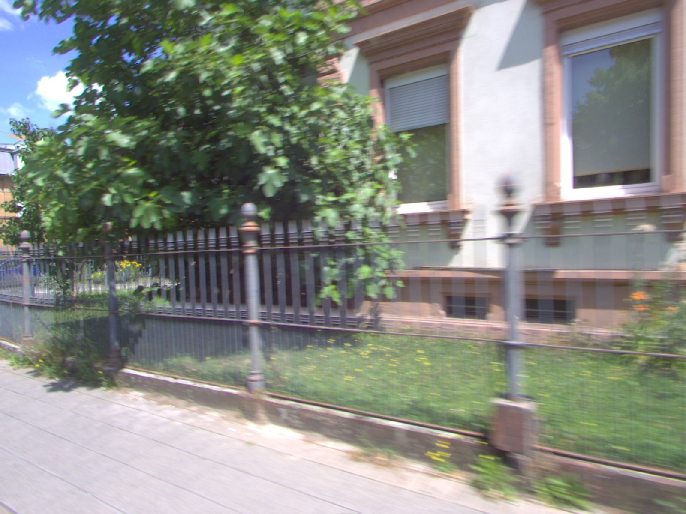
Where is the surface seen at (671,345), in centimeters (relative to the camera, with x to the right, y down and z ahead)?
(297, 77, 377)

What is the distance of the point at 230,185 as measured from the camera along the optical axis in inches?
201

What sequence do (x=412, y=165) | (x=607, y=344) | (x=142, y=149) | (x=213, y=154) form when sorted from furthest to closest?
(x=412, y=165), (x=607, y=344), (x=213, y=154), (x=142, y=149)

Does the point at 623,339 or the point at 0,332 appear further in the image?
the point at 0,332

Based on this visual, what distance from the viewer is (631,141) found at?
5.00 meters

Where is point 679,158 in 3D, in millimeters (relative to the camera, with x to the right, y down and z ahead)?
(3580, -1009, 4469)

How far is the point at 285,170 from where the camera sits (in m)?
4.82

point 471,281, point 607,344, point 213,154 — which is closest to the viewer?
point 213,154

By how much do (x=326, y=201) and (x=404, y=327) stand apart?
7.93 feet

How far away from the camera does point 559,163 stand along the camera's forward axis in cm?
509

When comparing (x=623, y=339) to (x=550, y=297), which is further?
(x=550, y=297)

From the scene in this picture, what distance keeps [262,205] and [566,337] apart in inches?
151

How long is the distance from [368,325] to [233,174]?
312cm

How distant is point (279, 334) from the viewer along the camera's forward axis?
20.4 feet

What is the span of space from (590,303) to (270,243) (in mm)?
3884

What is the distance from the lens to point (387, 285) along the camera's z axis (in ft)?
18.7

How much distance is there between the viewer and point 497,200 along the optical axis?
5487 mm

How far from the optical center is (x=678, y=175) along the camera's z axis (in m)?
4.47

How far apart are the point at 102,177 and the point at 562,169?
5056 mm

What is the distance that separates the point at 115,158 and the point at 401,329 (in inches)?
166

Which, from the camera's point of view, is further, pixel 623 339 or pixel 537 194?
pixel 537 194

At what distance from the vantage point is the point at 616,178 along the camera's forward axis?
5.10 metres

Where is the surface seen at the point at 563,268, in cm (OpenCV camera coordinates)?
(268, 14, 510)
